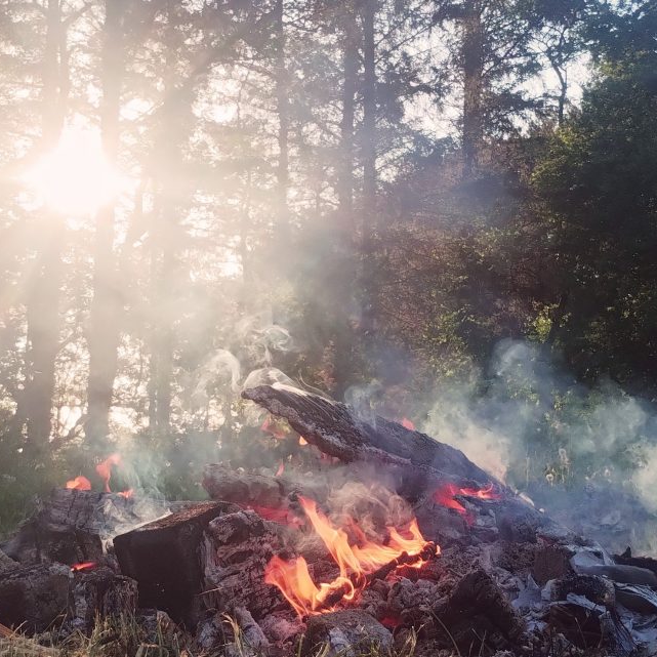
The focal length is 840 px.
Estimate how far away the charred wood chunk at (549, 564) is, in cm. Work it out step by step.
Endpoints: (544, 543), (544, 584)
Physical size ≈ 24.9 cm
Size in pixels = 584 − 543 = 41 px
Depth = focal length × physical size / size in pixels = 840 × 24.9 / 41 = 510.1 cm
